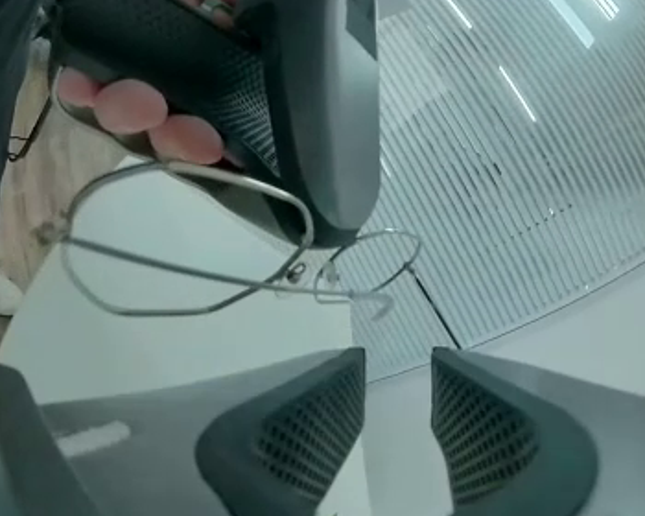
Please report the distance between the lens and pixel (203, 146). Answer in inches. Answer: 3.5 inches
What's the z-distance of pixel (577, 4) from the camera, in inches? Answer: 11.8 inches
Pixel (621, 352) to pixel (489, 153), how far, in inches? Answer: 20.4 inches
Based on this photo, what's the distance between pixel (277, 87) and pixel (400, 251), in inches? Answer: 24.0 inches
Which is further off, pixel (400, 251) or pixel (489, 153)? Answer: Pixel (400, 251)
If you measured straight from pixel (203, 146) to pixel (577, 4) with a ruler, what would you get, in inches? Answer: 33.3 inches
